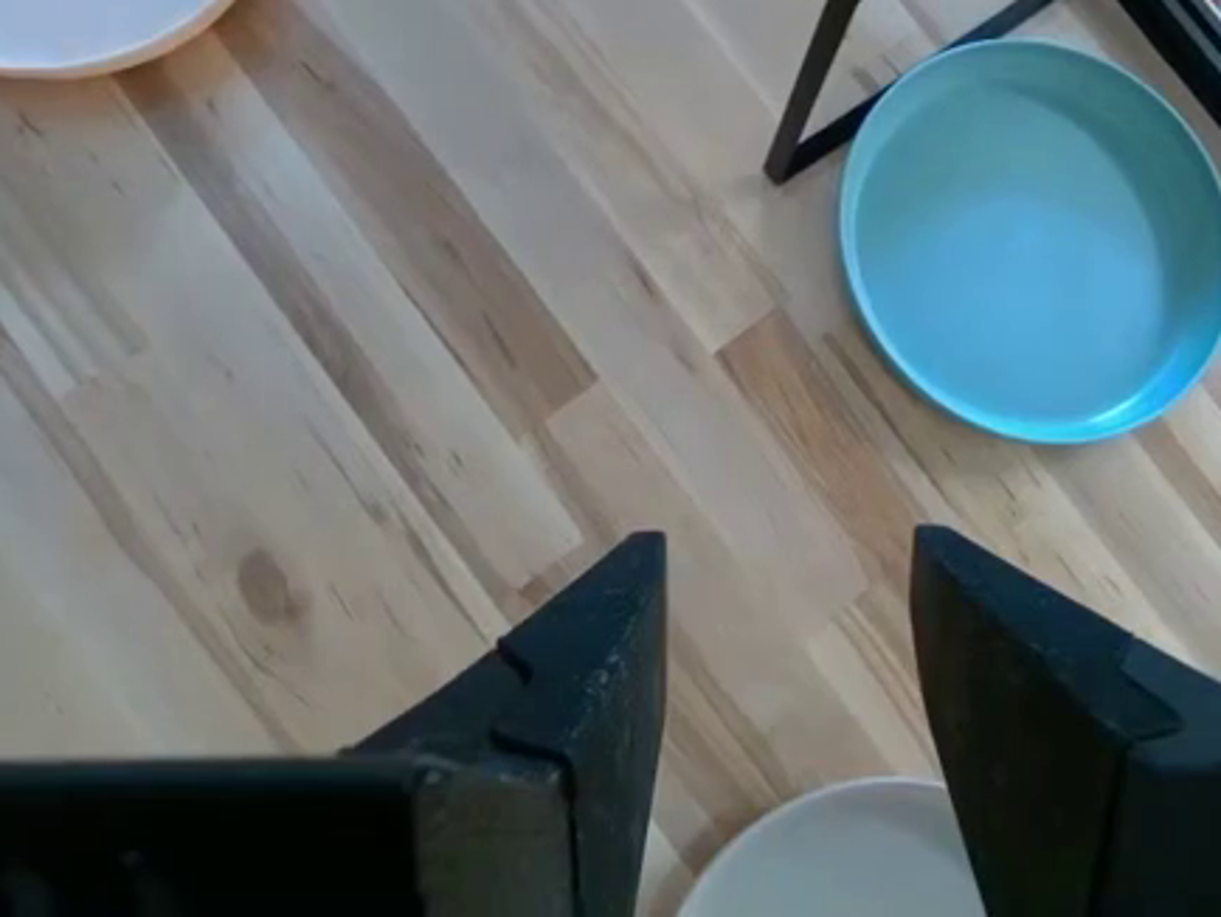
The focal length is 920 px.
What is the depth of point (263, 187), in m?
0.38
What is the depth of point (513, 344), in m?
0.38
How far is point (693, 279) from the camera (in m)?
0.40
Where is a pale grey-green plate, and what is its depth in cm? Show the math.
Location: (1036, 237)
Edges: (1038, 40), (1038, 443)
Size in the image = 443 - 40 = 403 px
Physical size: about 18.7 cm
Depth = focal length * physical size / size in the image = 920 * 18.7 / 403 = 42.7 cm
